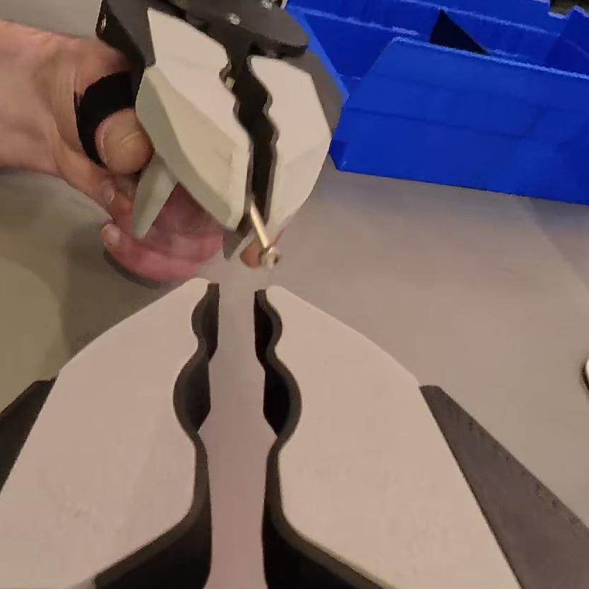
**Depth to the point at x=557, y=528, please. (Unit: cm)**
7.5

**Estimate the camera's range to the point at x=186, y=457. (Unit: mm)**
79

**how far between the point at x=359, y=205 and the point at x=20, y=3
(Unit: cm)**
36.4

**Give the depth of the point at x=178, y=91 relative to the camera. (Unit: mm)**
159

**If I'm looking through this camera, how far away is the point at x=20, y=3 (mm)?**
501

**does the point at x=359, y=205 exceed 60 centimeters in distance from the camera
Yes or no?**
No.

